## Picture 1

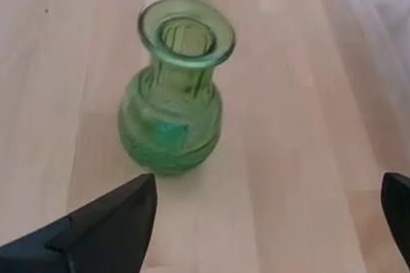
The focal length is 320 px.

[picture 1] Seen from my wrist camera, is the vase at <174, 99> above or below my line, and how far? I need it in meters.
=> up 0.009 m
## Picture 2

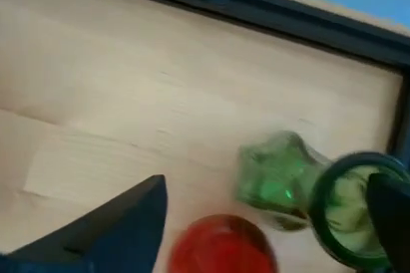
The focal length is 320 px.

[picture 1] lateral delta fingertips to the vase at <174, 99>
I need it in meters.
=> left 0.047 m
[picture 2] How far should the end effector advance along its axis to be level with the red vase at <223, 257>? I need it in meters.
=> 0.035 m
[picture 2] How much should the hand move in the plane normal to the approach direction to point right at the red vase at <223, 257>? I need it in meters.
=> left 0.016 m and down 0.058 m
